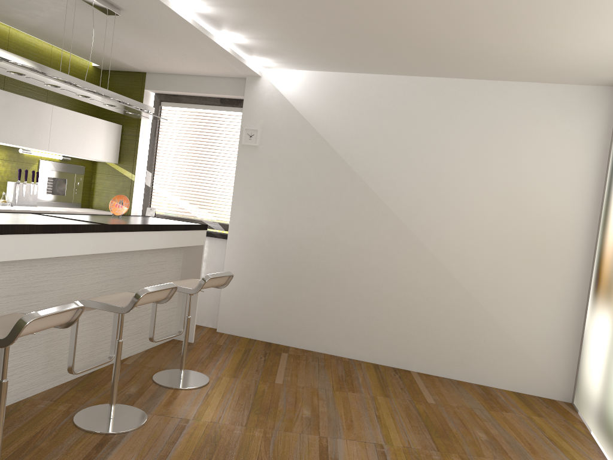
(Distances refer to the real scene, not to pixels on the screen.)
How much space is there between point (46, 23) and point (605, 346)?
5067 millimetres

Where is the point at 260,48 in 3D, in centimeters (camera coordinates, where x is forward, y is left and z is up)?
(469, 40, 160)

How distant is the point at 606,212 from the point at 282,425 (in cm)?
305

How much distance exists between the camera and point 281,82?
17.5 feet

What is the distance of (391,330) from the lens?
5063mm

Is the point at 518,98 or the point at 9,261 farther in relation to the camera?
the point at 518,98

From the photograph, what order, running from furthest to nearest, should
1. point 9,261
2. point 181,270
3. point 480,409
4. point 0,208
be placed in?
point 181,270, point 0,208, point 480,409, point 9,261

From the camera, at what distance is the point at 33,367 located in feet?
11.1

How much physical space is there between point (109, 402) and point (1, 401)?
1153 mm

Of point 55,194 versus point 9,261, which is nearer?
point 9,261

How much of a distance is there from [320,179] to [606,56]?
258cm

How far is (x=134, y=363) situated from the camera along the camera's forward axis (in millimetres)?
4265

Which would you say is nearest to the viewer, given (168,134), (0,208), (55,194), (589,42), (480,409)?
(589,42)

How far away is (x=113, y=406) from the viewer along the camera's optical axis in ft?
10.5

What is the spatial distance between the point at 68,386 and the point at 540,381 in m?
3.87

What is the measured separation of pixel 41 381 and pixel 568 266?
4238 mm

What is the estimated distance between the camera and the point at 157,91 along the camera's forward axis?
19.5ft

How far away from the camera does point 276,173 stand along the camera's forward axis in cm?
536

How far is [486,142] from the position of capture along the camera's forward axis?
15.8 feet

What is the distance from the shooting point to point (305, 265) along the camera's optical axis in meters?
5.29

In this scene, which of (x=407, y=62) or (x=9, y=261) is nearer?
(x=9, y=261)

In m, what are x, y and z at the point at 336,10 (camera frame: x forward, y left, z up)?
(3.57, -0.20, 1.48)

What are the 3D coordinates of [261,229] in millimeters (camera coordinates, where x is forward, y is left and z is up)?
(5414, 461, 9)
